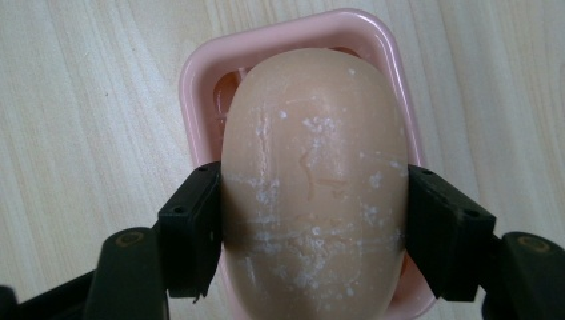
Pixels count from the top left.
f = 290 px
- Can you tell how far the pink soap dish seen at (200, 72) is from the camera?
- 10.9 cm.
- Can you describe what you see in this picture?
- Two black gripper fingers are on either side of a peach-coloured, rounded bar that looks like soap, above a pink dish on a light wood-grain surface.
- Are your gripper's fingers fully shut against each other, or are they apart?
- Apart, with an object between them.
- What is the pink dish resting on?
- The pink dish is on a light wood-grain surface.
